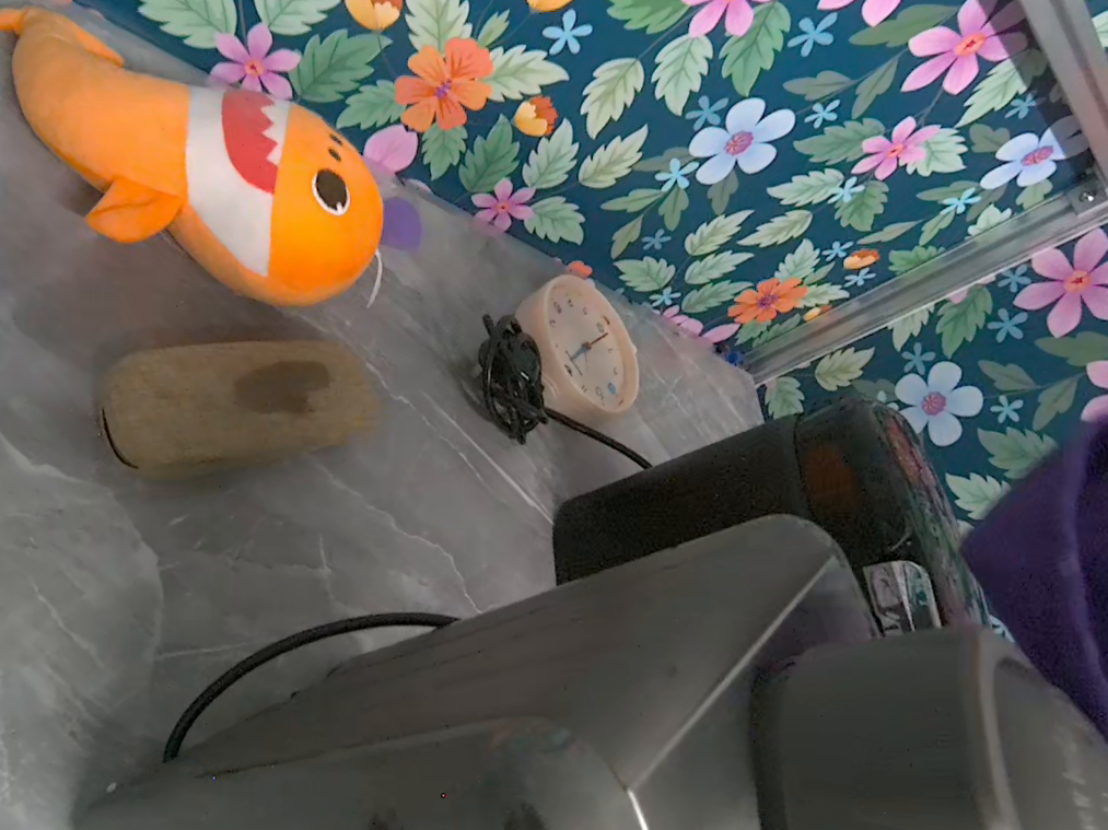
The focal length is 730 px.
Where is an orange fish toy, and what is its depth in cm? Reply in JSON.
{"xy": [229, 170], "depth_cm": 37.4}
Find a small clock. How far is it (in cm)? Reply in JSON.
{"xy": [571, 320], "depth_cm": 64.0}
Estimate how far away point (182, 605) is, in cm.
36.5
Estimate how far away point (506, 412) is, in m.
0.559
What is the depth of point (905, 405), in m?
0.853
